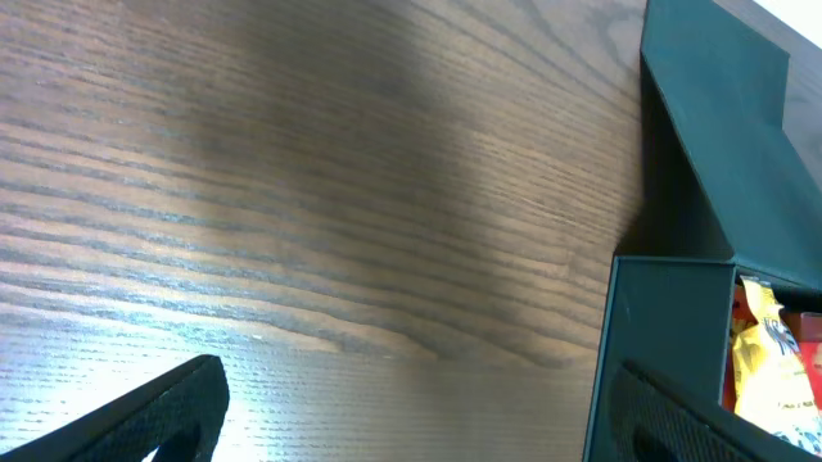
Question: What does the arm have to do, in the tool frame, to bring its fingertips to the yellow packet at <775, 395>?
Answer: Right 8.1 inches, down 4.6 inches and forward 4.0 inches

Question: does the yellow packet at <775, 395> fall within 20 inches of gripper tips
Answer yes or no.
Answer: Yes

